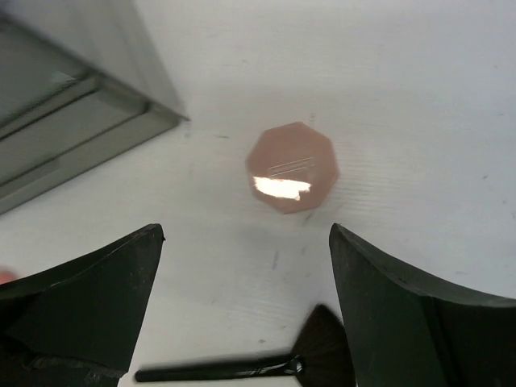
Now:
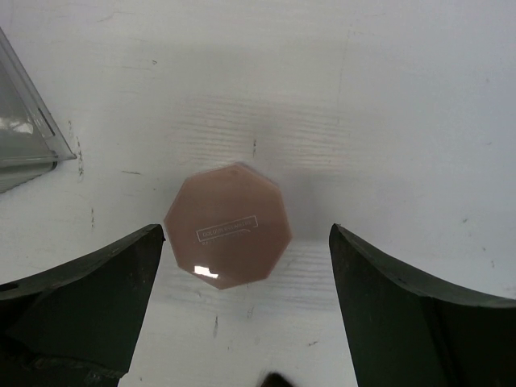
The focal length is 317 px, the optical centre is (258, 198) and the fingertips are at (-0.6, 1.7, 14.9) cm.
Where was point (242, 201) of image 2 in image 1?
[303, 146]
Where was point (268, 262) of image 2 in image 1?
[321, 193]
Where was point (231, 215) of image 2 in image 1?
[294, 156]
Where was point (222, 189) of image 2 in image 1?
[289, 137]
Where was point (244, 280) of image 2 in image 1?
[302, 207]
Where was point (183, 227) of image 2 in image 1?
[259, 165]
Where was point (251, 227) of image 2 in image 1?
[309, 166]
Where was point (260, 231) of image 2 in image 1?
[315, 169]
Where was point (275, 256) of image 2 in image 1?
[327, 189]
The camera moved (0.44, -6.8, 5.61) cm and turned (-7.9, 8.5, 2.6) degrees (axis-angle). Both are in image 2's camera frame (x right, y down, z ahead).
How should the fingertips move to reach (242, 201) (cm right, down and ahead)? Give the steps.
Same point in image 1: (303, 146)
Lens distortion: small
With the camera's turn undone = (303, 146) rotated by (7.9, -8.5, -2.6) degrees = (253, 99)
Shift in y = 99 - 201 = -102 px
Pixels from centre = 99 - 198 = -99 px
Depth = (focal length × move down - pixels from centre × move ahead) / shift = (317 × (-6.8) - (-99) × 5.61) / (-102) = (-2155.6 - (-555.39)) / (-102) = -1600.21 / (-102) = 15.7 cm
Right of the camera = (x - centre x) × depth / focal length = (242 - 258) × 15.7 / 317 = -0.8 cm
Down from the camera = (y - centre y) × depth / focal length = (201 - 198) × 15.7 / 317 = 0.1 cm
Offset = (right, down, depth) - fingertips = (-0.8, 0.1, 15.7) - (-0.6, 1.7, 14.9) = (-0.2, -1.6, 0.8) cm
If I closed now, would that point be between the fingertips? no
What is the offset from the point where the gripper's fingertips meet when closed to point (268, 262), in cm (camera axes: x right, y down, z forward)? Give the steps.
Same point in image 1: (321, 193)
Lens distortion: small
With the camera's turn undone = (321, 193) rotated by (7.9, -8.5, -2.6) degrees = (272, 148)
Shift in y = 148 - 262 = -114 px
Pixels from centre = 148 - 198 = -50 px
Depth = (focal length × move down - pixels from centre × move ahead) / shift = (317 × (-6.8) - (-50) × 5.61) / (-114) = (-2155.6 - (-280.5)) / (-114) = -1875.1 / (-114) = 16.4 cm
Right of the camera = (x - centre x) × depth / focal length = (268 - 258) × 16.4 / 317 = 0.5 cm
Down from the camera = (y - centre y) × depth / focal length = (262 - 198) × 16.4 / 317 = 3.3 cm
Offset = (right, down, depth) - fingertips = (0.5, 3.3, 16.4) - (-0.6, 1.7, 14.9) = (1.1, 1.6, 1.5) cm
If I closed now, would that point be between the fingertips? no
